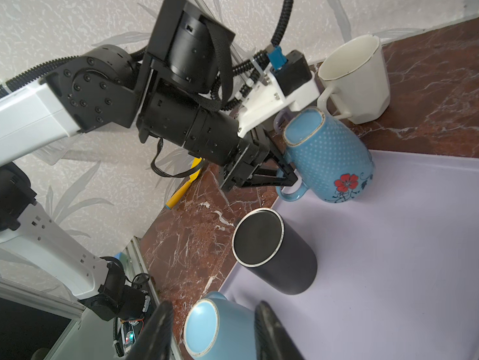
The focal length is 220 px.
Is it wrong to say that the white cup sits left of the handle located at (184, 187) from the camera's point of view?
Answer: Yes
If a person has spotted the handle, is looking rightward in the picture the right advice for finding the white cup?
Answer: Yes
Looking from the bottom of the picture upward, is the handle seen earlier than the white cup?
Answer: Yes
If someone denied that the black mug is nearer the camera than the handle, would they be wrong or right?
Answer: Wrong
